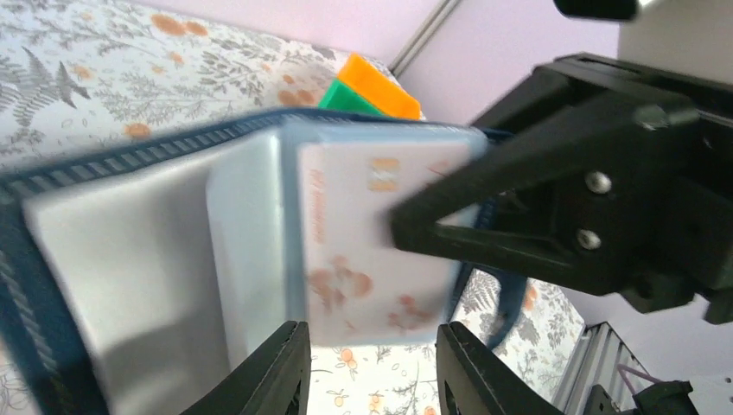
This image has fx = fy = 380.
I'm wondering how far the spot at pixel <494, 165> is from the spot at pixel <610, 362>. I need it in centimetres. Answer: Estimated: 72.3 cm.
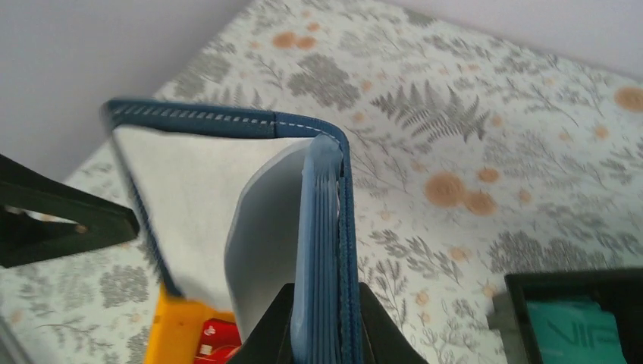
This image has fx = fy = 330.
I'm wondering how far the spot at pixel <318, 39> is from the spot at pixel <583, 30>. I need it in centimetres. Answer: Estimated: 36.3 cm.
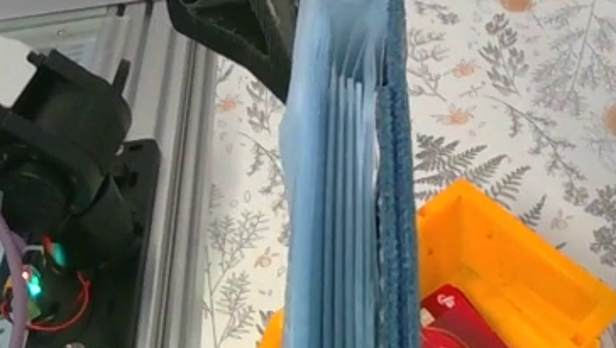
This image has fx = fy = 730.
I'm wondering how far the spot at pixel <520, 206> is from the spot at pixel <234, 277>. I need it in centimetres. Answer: Estimated: 20.5 cm.
